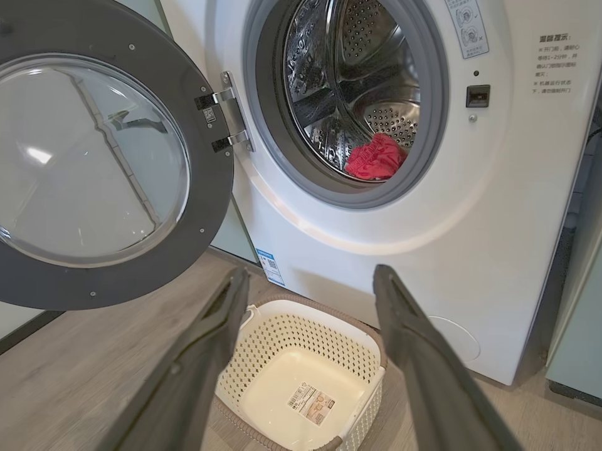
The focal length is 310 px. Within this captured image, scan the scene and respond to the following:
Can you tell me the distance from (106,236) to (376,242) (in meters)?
0.438

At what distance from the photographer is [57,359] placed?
0.877 meters

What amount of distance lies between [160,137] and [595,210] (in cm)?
58.0

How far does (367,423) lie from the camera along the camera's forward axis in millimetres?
430

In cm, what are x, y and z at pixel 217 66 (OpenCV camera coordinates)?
(-14.0, -26.7, 51.4)

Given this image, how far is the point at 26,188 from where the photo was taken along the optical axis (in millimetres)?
407

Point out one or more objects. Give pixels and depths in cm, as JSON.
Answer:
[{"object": "basket", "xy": [301, 375], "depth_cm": 61.0}, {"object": "washing machine", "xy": [471, 207], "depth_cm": 35.9}]

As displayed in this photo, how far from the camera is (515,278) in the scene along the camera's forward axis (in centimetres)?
37.4

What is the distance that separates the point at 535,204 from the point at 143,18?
549 millimetres

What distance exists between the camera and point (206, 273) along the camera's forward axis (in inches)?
40.88

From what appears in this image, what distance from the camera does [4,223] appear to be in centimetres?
40.1

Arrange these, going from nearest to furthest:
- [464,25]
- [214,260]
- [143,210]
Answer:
1. [464,25]
2. [143,210]
3. [214,260]

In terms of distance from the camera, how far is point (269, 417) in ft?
1.808

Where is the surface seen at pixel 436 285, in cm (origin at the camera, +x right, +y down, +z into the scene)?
(20.7, 9.2, 46.4)

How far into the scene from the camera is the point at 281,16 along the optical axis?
0.438 m

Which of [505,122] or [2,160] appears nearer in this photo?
[505,122]

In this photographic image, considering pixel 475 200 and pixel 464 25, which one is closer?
pixel 464 25

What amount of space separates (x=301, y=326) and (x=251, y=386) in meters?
0.154
